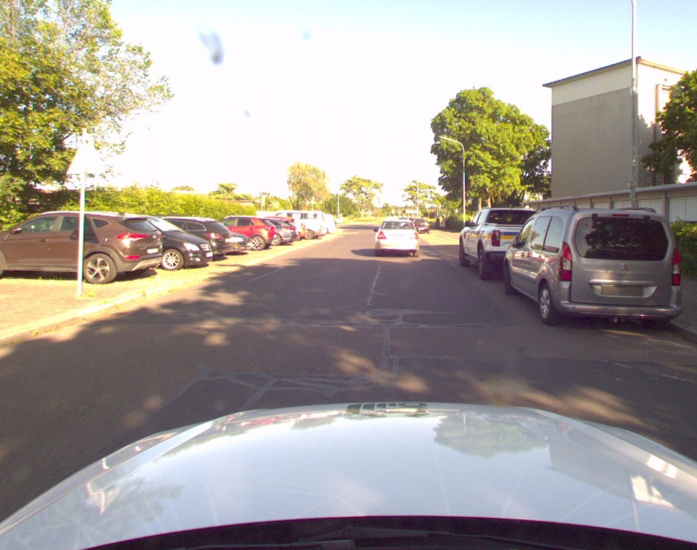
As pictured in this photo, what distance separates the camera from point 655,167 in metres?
39.6

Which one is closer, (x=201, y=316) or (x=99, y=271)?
(x=201, y=316)

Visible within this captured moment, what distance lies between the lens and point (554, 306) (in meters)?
7.09

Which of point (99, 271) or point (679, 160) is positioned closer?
point (99, 271)

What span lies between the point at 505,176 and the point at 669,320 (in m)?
40.5

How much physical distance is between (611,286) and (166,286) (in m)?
8.68

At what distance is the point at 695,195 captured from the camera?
1898 cm

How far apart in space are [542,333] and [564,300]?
0.53 metres

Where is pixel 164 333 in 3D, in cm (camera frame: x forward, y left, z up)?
(696, 244, -74)

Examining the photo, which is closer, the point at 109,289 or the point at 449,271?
the point at 109,289

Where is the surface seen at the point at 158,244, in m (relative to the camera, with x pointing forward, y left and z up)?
(12.69, 4.69, 0.80)

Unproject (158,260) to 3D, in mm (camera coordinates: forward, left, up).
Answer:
(12847, 4714, 405)

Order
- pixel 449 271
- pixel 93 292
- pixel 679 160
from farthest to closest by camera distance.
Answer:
1. pixel 679 160
2. pixel 449 271
3. pixel 93 292

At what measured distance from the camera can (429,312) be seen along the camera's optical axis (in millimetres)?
8208

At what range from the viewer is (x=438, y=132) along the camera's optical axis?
47314 millimetres

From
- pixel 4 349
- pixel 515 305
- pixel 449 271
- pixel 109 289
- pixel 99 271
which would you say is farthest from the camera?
pixel 449 271

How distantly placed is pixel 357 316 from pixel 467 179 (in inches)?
1726

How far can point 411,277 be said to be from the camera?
1264 cm

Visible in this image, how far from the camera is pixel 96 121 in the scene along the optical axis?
18.1 meters

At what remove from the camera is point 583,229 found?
6.41 metres

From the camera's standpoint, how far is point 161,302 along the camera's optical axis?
9574 mm

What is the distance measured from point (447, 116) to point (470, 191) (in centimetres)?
774

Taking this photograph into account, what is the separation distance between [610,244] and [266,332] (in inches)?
193
